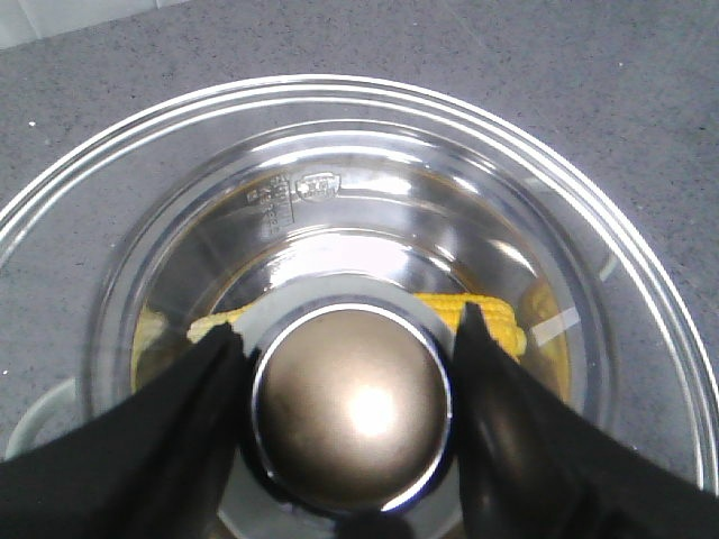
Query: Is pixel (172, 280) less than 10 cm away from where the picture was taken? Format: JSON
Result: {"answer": false}
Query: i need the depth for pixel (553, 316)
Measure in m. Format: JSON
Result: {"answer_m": 0.224}
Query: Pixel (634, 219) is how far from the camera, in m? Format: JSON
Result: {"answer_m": 0.446}
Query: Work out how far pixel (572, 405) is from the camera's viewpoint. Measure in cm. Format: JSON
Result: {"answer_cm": 21.8}
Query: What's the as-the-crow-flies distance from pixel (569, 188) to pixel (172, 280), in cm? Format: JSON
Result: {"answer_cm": 14.7}
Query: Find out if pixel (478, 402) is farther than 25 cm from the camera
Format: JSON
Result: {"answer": false}
